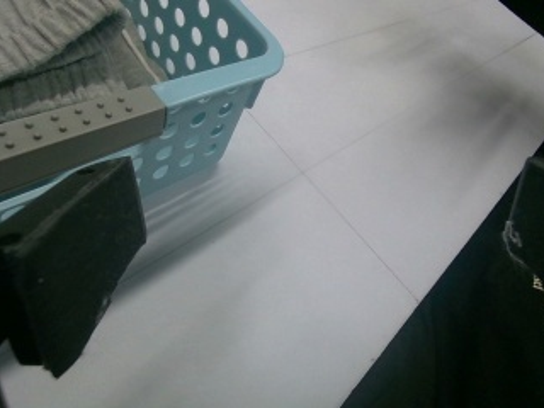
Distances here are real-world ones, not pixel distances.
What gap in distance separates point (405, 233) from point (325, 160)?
7.3 cm

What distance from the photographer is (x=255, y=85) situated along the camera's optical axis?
0.556 feet

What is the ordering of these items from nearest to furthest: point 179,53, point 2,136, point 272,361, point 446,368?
1. point 2,136
2. point 272,361
3. point 179,53
4. point 446,368

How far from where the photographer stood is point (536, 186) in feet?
0.24

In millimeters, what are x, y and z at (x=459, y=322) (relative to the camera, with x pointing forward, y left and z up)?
(252, -134, -85)

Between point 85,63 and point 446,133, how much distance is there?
0.907 ft

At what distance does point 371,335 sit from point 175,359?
100 mm

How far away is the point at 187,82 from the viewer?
130mm

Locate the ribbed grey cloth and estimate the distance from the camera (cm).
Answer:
(19,43), 16.0 cm

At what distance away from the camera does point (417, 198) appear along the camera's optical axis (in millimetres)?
260

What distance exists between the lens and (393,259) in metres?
0.23

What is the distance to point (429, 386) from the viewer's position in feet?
0.78

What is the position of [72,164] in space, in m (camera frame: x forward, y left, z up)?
(0.113, 0.058, 0.012)

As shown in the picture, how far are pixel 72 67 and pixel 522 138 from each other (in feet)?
1.29

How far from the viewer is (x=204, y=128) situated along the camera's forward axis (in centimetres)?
17.2

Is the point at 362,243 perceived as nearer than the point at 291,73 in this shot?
Yes

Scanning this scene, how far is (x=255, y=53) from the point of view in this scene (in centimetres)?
16.6

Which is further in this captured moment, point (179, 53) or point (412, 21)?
point (412, 21)
